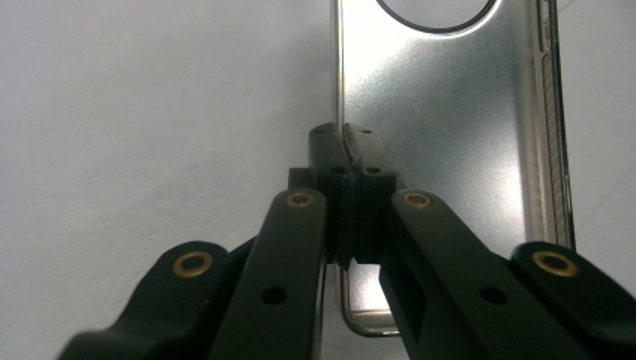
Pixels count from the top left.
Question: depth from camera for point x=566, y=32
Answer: 19.6cm

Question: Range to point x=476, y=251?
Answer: 6.3cm

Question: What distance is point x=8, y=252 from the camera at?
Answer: 11.6cm

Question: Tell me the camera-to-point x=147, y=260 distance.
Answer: 12.3cm

